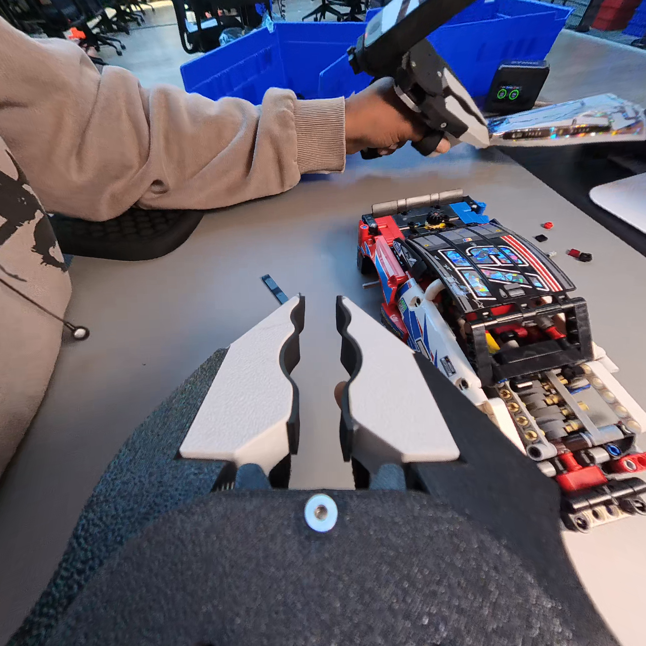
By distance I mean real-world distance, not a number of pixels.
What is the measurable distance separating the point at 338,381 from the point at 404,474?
0.484 ft

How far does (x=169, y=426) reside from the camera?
0.069m

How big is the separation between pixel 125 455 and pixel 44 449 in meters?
0.210

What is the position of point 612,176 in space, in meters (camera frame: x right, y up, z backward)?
(0.367, 0.186, -0.343)

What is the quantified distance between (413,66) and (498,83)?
0.307m

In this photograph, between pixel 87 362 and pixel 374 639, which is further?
pixel 87 362

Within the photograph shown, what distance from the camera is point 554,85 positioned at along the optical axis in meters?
2.334

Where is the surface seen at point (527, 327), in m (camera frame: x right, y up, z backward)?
(0.149, -0.004, -0.198)

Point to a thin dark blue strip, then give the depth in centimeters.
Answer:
(274, 288), 26.5 centimeters

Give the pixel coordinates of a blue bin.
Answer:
[279, 59]

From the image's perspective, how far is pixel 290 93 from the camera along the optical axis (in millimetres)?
296

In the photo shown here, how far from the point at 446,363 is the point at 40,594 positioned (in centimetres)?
26.4

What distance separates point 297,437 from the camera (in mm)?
176

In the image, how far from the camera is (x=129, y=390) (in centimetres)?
21.6

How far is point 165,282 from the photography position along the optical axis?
28.3 centimetres

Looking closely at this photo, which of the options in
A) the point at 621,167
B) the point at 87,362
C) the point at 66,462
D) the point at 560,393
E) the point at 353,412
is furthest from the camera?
the point at 621,167

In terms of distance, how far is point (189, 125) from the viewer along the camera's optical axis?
292mm

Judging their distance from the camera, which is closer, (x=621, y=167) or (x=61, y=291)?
(x=61, y=291)

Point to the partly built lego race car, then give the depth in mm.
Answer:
[482, 297], 160 mm

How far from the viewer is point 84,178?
27.8cm

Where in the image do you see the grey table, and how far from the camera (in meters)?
(209,314), 0.255 meters
